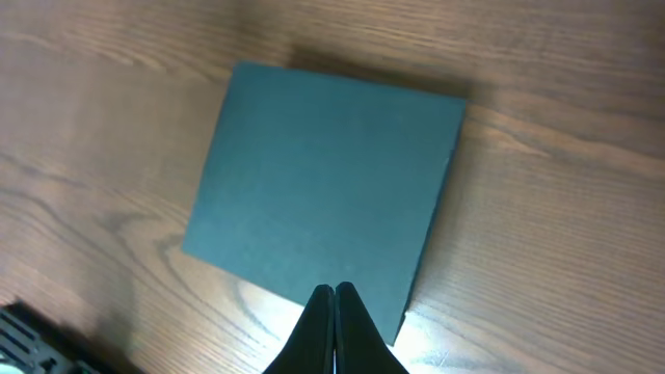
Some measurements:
**Point (533, 345) — depth? No need to be exact.**
281 millimeters

**Point (236, 201) — depth? No need to be exact.**
291 millimeters

**Point (589, 336) — depth? No need to be exact.**
269 millimeters

**Point (338, 145) — depth? No need to be exact.**
264 millimeters

**Point (528, 83) — depth? No need to be exact.**
297 millimeters

